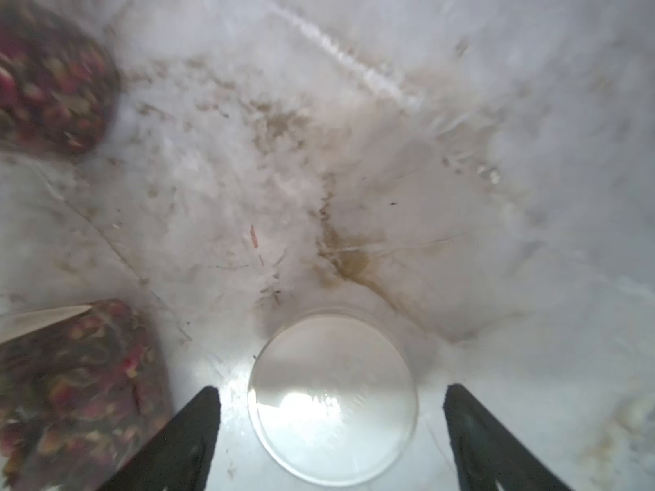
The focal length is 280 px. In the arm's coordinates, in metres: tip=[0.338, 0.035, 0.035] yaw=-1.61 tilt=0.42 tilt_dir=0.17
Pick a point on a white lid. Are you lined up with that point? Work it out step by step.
White lid: at (332, 387)
Going straight down, the gripper lands at: (337, 388)
Error right in the picture ≈ -0.001 m
Error up in the picture ≈ 0.000 m
Picture right, in the arm's axes = (cos(yaw), sin(yaw)) = (cos(-1.61), sin(-1.61)) = (-0.039, -0.999)
Picture up, in the arm's axes = (-sin(yaw), cos(yaw)) = (0.999, -0.039)
Move = error right * picture right + error up * picture up = -0.001 * (-0.039, -0.999) + 0.000 * (0.999, -0.039) = (0.000, 0.001) m
Goal = tip + move = (0.338, 0.035) + (0.000, 0.001) = (0.338, 0.036) m
Length of the move = sqrt(0.000^2 + 0.001^2) = 0.001 m
Lined up (within 0.02 m)? 0.001 < 0.02, so yes
